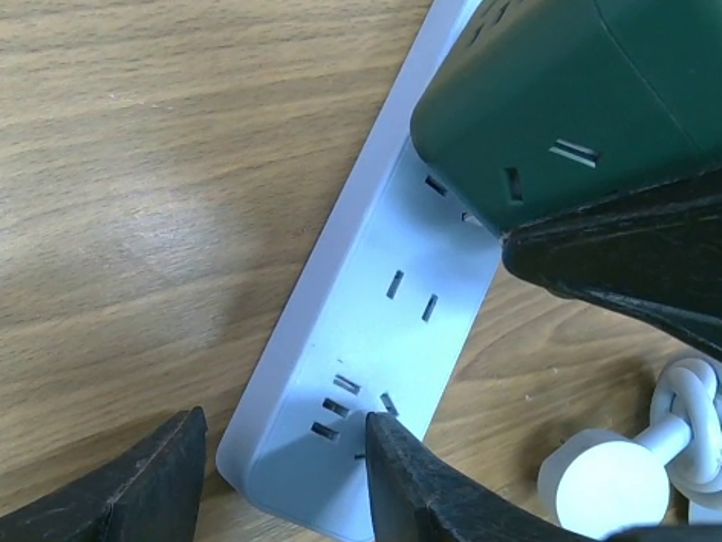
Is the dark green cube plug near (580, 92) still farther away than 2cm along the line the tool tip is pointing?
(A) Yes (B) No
B

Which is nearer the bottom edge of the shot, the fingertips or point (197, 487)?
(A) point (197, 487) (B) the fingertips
A

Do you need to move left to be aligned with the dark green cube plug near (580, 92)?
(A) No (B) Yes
A

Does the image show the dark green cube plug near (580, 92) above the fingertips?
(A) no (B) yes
B

